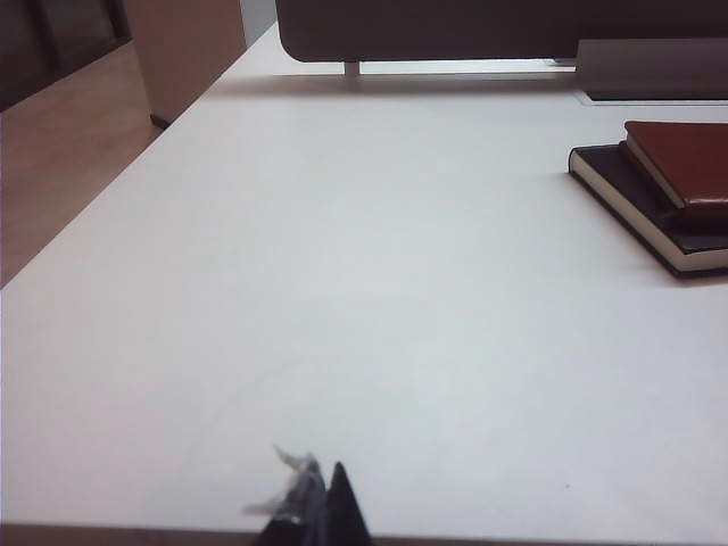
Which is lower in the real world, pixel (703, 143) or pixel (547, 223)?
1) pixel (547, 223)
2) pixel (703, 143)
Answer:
1
